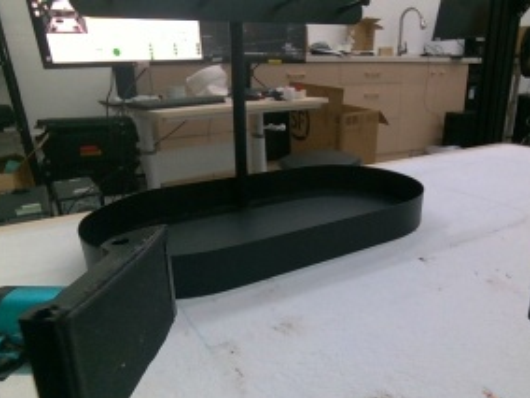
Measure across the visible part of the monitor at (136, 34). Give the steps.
Actual span ≈ 58.8 cm
Opposite edges: (36, 34), (198, 34)
Span in the image = 198 − 36 = 162 px
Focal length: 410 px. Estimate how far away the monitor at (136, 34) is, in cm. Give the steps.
Distance = focal length × actual span ÷ span in the image = 410 × 58.8 ÷ 162 = 148.8 cm
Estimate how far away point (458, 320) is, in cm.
23.5
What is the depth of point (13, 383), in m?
0.19
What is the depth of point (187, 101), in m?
1.58
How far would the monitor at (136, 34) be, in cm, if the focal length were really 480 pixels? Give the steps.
Distance = focal length × actual span ÷ span in the image = 480 × 58.8 ÷ 162 = 174.2 cm
